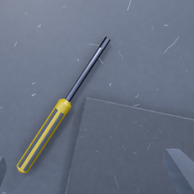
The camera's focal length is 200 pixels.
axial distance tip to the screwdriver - 70 mm
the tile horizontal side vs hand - right
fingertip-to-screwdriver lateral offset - 21 mm to the left
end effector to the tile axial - 65 mm
